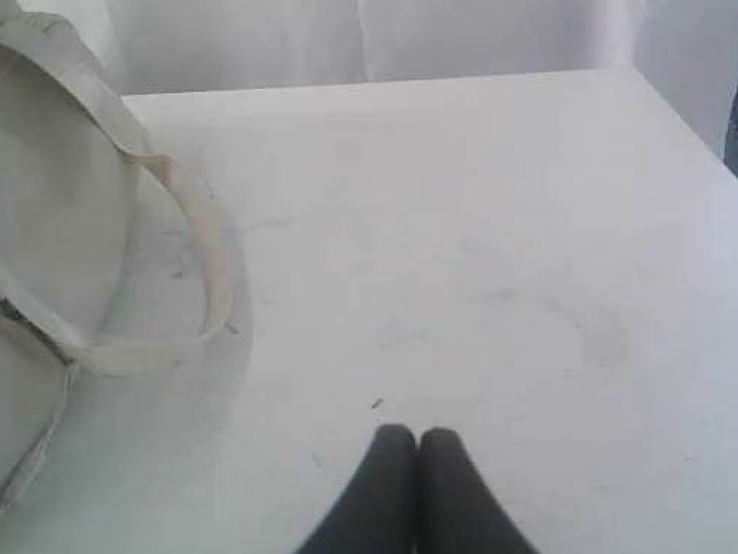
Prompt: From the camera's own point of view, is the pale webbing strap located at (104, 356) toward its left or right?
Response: Left.

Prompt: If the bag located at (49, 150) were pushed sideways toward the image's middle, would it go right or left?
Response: Right.

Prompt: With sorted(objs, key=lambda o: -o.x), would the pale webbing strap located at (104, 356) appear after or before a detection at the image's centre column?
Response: After.

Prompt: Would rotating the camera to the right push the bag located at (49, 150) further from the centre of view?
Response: Yes.

